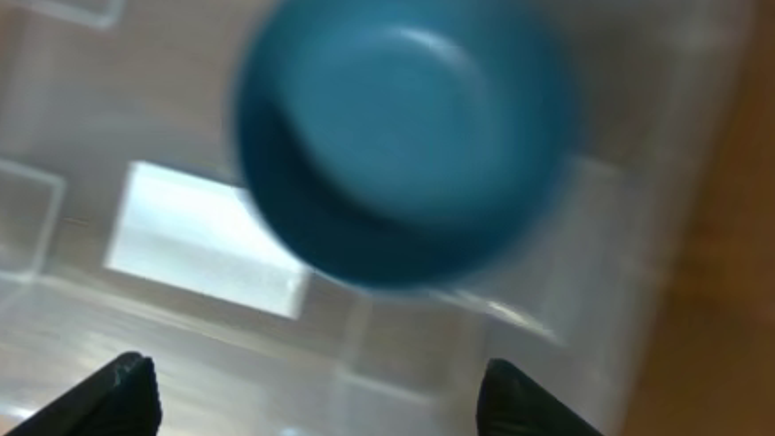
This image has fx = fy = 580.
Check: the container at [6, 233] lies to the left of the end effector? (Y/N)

Y

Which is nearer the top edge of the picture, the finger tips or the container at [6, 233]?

the container at [6, 233]

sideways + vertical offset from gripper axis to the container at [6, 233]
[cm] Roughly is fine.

left by 19 cm and down by 10 cm

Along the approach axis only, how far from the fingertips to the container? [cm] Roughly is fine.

24 cm

